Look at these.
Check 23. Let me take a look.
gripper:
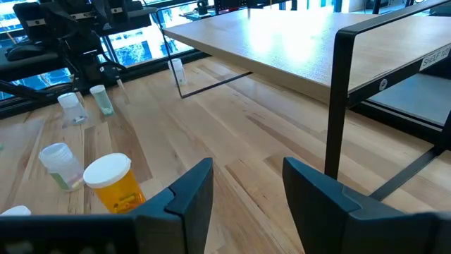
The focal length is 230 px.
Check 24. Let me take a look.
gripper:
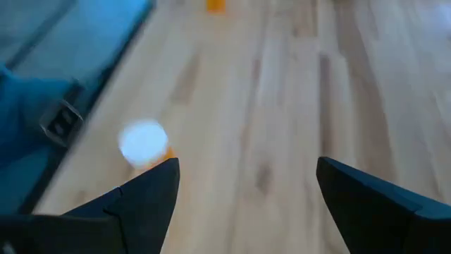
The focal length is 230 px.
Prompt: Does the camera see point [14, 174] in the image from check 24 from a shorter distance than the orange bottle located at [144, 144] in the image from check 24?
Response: no

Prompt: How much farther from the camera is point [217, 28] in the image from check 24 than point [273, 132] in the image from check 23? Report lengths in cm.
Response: 6.9 cm

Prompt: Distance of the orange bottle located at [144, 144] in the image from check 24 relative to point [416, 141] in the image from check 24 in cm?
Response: 32.7 cm

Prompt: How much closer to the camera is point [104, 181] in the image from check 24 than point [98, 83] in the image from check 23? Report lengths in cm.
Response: 35.7 cm

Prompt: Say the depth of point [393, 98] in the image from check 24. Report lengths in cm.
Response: 32.2 cm

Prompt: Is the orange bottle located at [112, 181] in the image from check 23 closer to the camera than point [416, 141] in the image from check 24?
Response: yes

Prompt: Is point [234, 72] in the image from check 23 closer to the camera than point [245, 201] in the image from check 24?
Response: no

